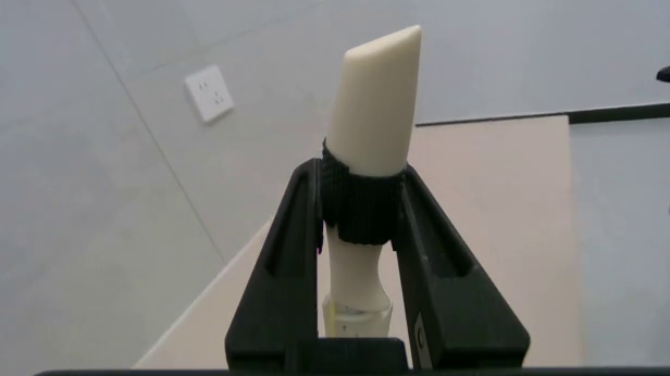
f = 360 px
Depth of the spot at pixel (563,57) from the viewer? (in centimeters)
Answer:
~187.9 centimetres
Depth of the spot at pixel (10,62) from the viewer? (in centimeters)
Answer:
~40.7 centimetres
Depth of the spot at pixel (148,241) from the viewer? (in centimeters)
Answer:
~56.4 centimetres
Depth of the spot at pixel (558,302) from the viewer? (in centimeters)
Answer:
~47.1 centimetres
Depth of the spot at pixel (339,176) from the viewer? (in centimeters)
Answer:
~9.9 centimetres
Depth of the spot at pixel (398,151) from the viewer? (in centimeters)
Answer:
~9.7 centimetres
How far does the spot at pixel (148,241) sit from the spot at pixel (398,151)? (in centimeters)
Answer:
~57.5 centimetres
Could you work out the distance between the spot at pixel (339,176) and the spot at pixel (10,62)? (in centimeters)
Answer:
~51.2 centimetres
